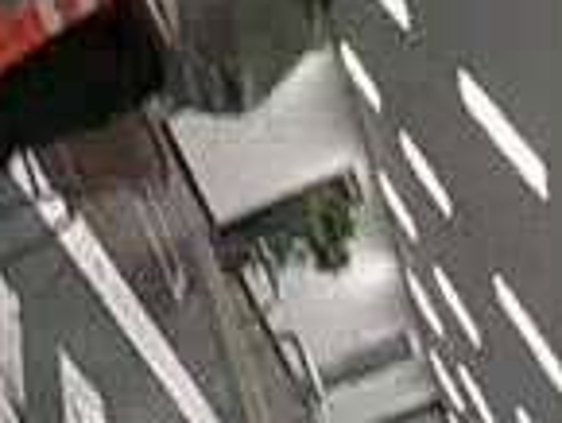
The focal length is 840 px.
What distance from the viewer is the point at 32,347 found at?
308.0 cm

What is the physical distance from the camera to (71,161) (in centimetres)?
286.7

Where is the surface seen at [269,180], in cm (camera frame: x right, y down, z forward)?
(-12.8, -25.8, 733.5)

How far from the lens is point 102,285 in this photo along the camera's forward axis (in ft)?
14.653

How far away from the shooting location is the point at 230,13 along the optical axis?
206.3 cm

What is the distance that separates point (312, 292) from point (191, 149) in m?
1.615

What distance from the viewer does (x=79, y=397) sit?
332.2 cm

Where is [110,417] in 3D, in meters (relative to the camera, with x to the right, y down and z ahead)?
(-0.762, 0.911, 3.622)

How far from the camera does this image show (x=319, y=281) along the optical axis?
734.9 cm

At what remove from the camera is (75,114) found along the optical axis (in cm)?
205.7

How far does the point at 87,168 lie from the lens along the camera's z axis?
287.3 cm

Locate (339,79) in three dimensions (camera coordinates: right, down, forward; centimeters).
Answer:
(47.0, -112.4, 741.5)

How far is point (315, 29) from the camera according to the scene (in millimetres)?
2096
